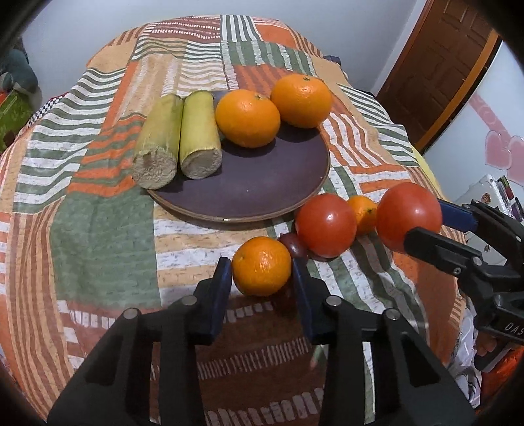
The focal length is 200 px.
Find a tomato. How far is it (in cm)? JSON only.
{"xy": [326, 221], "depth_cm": 12.7}
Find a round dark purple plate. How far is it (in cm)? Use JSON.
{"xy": [266, 182], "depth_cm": 17.4}
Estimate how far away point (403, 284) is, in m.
0.131
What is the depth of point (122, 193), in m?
0.143
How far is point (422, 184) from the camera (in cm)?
22.9
